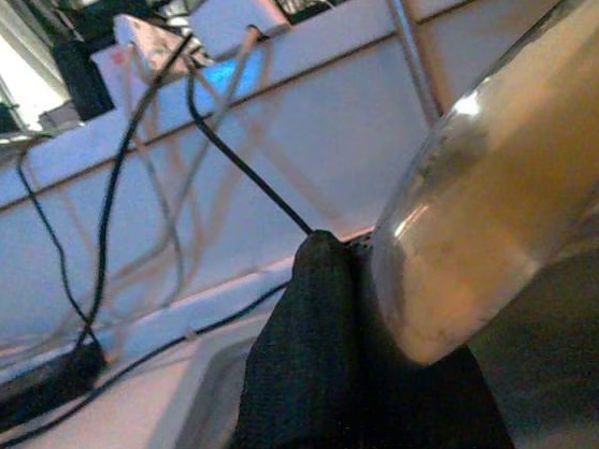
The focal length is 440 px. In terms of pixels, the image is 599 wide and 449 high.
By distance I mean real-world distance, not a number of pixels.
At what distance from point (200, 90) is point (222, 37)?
0.047m

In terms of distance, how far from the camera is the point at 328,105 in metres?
0.376

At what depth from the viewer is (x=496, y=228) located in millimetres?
64

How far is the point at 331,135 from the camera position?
386 mm

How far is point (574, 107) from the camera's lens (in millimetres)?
60

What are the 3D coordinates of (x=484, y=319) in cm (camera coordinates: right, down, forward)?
(2.7, 1.4, 6.1)

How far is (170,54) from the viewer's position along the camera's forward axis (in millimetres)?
390

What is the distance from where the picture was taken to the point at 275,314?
7.1 cm

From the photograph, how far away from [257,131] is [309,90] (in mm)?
58

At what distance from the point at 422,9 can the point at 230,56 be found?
159 millimetres

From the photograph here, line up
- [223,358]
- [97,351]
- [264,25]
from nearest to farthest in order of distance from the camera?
[264,25]
[223,358]
[97,351]

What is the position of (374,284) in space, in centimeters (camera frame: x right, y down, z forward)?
(1.2, 0.9, 6.7)

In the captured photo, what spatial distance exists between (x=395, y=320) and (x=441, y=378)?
0.033ft

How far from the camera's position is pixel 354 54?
0.358 m

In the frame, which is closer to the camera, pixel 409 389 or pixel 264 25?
pixel 409 389

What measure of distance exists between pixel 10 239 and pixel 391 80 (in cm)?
39.3

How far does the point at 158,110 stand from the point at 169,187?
7.0cm

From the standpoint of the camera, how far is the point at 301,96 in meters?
0.372

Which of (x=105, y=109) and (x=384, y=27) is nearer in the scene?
(x=384, y=27)

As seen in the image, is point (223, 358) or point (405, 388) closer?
point (405, 388)

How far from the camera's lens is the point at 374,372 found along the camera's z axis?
0.064 metres

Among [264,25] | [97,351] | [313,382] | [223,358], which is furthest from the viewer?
[97,351]

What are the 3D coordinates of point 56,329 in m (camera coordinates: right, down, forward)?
(-0.254, 0.109, 0.458)
